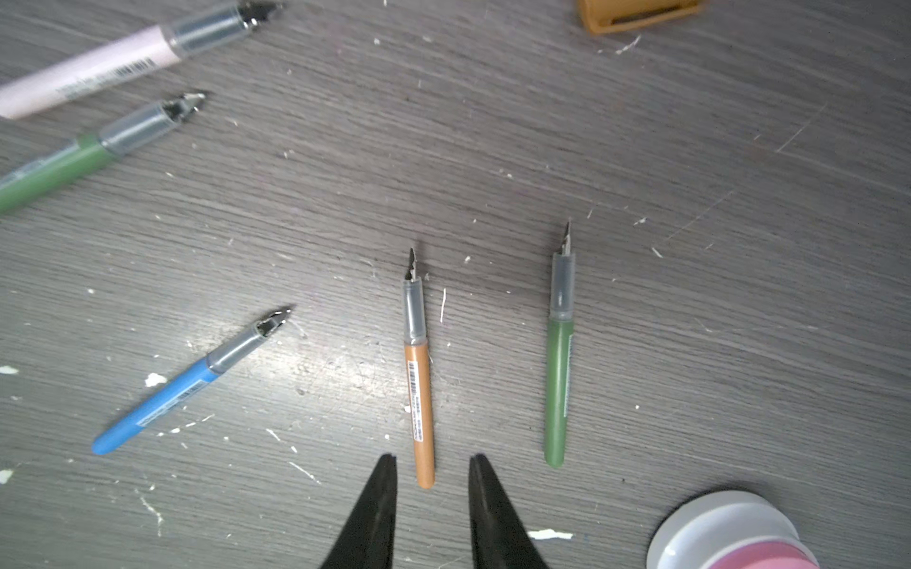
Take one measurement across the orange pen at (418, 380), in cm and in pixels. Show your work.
Physical size ≈ 11.8 cm
Edges: (408, 260), (428, 488)
Size in the image = √((428 - 408)² + (488 - 260)²) = 229 px
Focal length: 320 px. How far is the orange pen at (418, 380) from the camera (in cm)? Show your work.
Distance from the camera = focal length · physical size / size in the image = 320 · 11.8 / 229 = 16.5 cm
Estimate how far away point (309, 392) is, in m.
0.17
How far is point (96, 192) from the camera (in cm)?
14.6
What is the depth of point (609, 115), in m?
0.15
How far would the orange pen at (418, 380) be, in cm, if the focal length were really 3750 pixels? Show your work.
Distance from the camera = focal length · physical size / size in the image = 3750 · 11.8 / 229 = 193.2 cm
